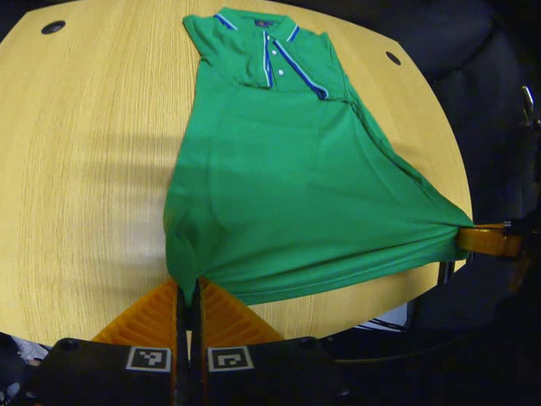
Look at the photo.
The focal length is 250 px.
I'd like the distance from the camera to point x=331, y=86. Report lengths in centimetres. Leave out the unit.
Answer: 34.9
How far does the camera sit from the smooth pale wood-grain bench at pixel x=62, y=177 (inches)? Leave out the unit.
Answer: 8.1
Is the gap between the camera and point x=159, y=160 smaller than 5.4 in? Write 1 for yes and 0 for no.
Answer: 0
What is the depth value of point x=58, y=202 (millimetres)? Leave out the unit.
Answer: 198
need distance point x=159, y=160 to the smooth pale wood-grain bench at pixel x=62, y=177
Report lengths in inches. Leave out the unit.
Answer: 4.7
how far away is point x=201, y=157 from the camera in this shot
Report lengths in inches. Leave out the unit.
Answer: 10.1
